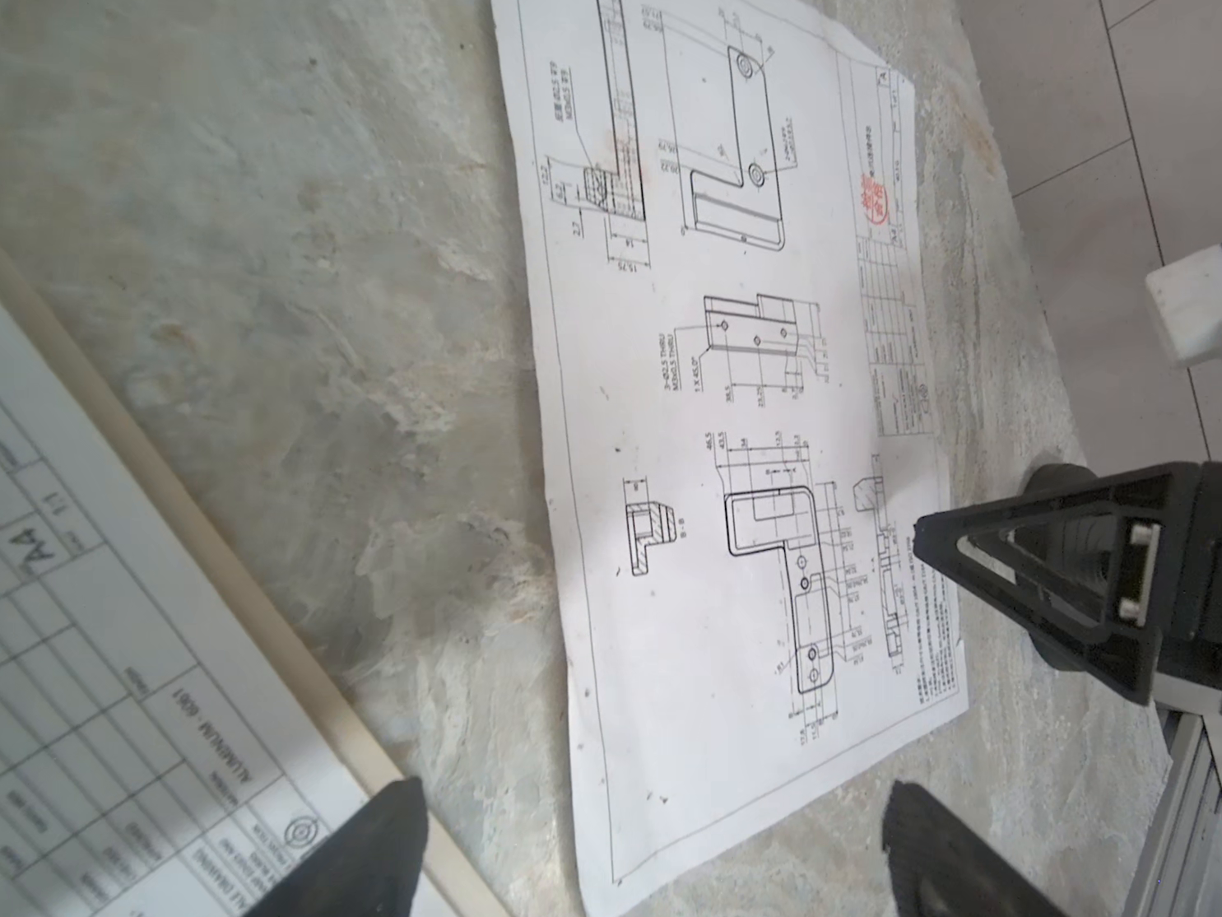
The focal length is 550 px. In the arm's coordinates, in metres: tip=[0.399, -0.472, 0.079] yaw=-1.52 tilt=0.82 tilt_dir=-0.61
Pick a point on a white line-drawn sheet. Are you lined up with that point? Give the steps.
White line-drawn sheet: pixel (709, 120)
Spot straight below the gripper: (522, 727)
Offset right in the picture: about 0.061 m
Offset up in the picture: about 0.191 m
Picture right, in the arm's axes = (cos(yaw), sin(yaw)) = (cos(-1.52), sin(-1.52)) = (0.051, -0.999)
Picture up, in the arm's axes = (-sin(yaw), cos(yaw)) = (0.999, 0.051)
Move = offset right * picture right + offset up * picture up = 0.061 * (0.051, -0.999) + 0.191 * (0.999, 0.051) = (0.194, -0.051) m
Goal = tip + move = (0.399, -0.472) + (0.194, -0.051) = (0.593, -0.523) m
Distance to move = sqrt(0.194^2 + (-0.051)^2) = 0.201 m
Lined up (within 0.02 m)? 0.201 >= 0.02, so no
